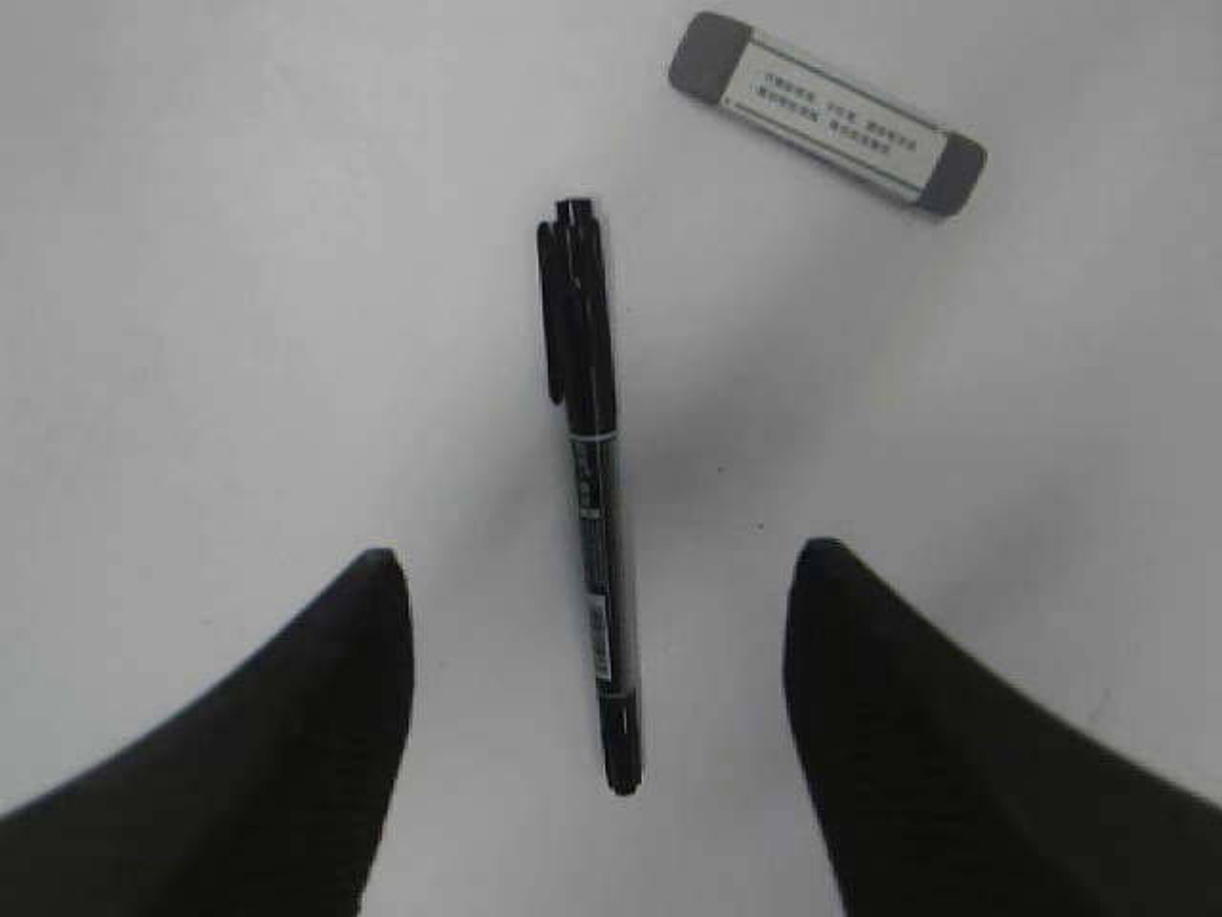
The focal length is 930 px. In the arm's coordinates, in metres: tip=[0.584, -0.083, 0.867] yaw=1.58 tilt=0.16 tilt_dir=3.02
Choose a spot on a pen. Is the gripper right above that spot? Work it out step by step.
Pen: pixel (569, 243)
Going straight down, the gripper lands at: (590, 436)
Error right in the image ≈ -0.005 m
Error up in the image ≈ 0.041 m
Image right, in the arm's axes = (cos(yaw), sin(yaw)) = (cos(1.58), sin(1.58)) = (-0.009, 1.000)
Image up, in the arm's axes = (-sin(yaw), cos(yaw)) = (-1.000, -0.009)
Move = error right × image right + error up × image up = -0.005 × (-0.009, 1.000) + 0.041 × (-1.000, -0.009) = (-0.041, -0.005) m
Goal = tip + move = (0.584, -0.083) + (-0.041, -0.005) = (0.543, -0.088) m
Distance to move = √((-0.041)² + (-0.005)²) = 0.041 m
Lined up (within 0.02 m)? 0.041 ≥ 0.02, so no
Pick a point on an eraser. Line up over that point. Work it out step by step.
Eraser: pixel (736, 67)
Going straight down, the gripper lands at: (590, 436)
Error right in the image ≈ 0.029 m
Error up in the image ≈ 0.074 m
Image right, in the arm's axes = (cos(yaw), sin(yaw)) = (cos(1.58), sin(1.58)) = (-0.009, 1.000)
Image up, in the arm's axes = (-sin(yaw), cos(yaw)) = (-1.000, -0.009)
Move = error right × image right + error up × image up = 0.029 × (-0.009, 1.000) + 0.074 × (-1.000, -0.009) = (-0.074, 0.028) m
Goal = tip + move = (0.584, -0.083) + (-0.074, 0.028) = (0.510, -0.055) m
Distance to move = √((-0.074)² + 0.028²) = 0.079 m
Lined up to begin with (within 0.02 m)? 0.079 ≥ 0.02, so no
